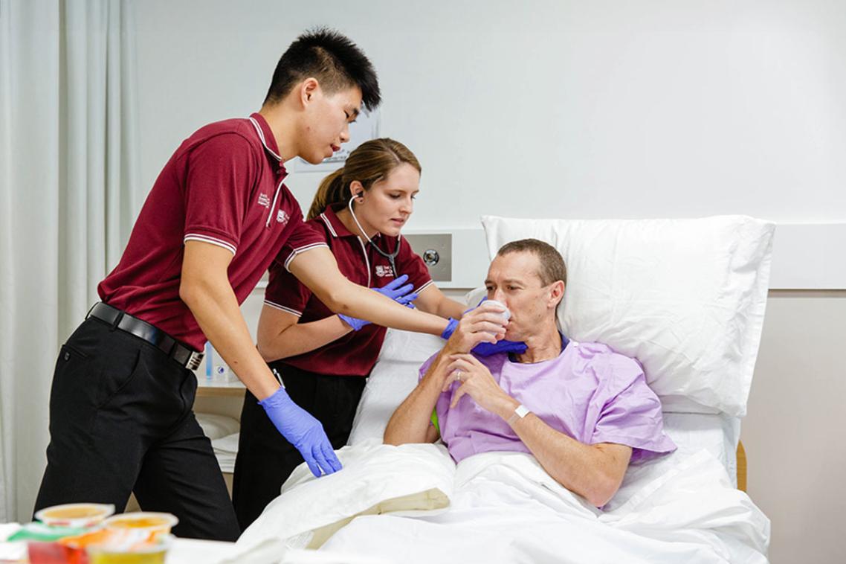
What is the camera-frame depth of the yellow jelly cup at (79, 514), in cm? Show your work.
Edges: (35, 514), (113, 514)
Real size parallel to the image plane ≈ 7.5 cm
Apparent size = 113 - 35 = 78 px
Focal length ≈ 750 px
Distance from the camera = focal length * real size / apparent size = 750 * 7.5 / 78 = 72.1 cm
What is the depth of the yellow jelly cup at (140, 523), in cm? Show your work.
Edges: (108, 518), (177, 525)
Real size parallel to the image plane ≈ 6.4 cm
Apparent size = sqrt((177 - 108)^2 + (525 - 518)^2) = 69 px
Distance from the camera = focal length * real size / apparent size = 750 * 6.4 / 69 = 69.6 cm
